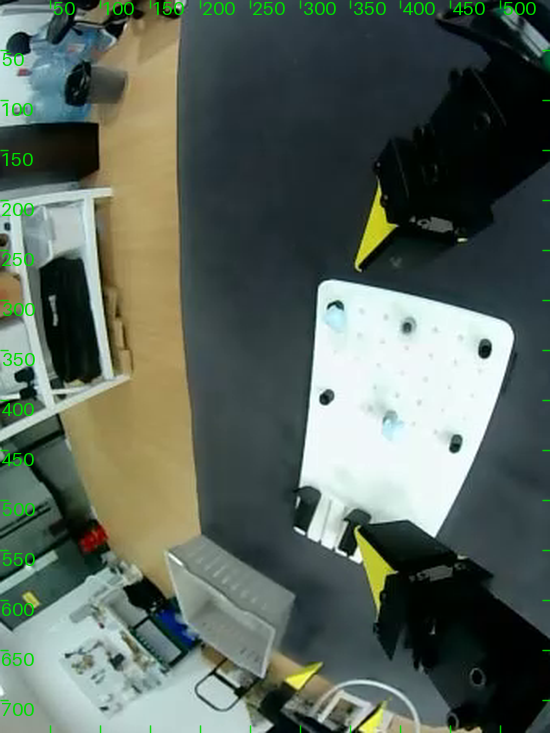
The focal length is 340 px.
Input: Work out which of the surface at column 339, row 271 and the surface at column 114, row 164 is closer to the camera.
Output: The surface at column 339, row 271
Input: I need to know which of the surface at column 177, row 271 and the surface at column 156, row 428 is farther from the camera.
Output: The surface at column 156, row 428
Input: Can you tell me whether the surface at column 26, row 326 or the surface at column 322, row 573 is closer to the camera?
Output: The surface at column 322, row 573
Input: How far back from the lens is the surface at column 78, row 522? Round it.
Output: 12 feet
